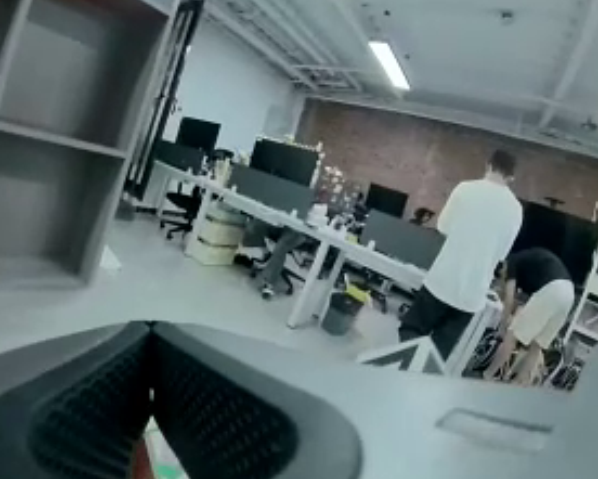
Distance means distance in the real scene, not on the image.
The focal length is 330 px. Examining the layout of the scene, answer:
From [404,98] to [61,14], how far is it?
17.073 ft

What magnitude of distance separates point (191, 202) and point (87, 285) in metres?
2.92

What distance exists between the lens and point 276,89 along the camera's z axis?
478.0 centimetres

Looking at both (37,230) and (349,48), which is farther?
(349,48)

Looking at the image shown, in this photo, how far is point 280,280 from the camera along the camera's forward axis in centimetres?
332.9

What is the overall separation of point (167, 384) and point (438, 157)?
17.257ft

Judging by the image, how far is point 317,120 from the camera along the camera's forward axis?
5.43 metres

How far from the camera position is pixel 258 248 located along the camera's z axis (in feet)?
11.93

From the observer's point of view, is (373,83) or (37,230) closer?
(37,230)

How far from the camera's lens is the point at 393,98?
4940 mm

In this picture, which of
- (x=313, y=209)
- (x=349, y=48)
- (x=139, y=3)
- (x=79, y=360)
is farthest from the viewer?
(x=349, y=48)

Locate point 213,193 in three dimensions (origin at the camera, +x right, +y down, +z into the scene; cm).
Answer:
(-79.2, -42.2, 307.5)

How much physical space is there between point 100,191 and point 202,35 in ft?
11.94

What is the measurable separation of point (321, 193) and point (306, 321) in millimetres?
1029

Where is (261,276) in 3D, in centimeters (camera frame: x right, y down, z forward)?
(-33.6, 34.3, 314.0)

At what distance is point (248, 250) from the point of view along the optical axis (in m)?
3.62

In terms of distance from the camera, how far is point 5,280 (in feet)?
1.33

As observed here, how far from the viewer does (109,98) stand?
51.9 centimetres

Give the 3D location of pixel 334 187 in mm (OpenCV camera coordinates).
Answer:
(284, -394, 2679)

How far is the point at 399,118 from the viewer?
16.303 feet

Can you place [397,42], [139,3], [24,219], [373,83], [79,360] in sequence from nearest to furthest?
1. [79,360]
2. [139,3]
3. [24,219]
4. [397,42]
5. [373,83]

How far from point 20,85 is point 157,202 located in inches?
142.88
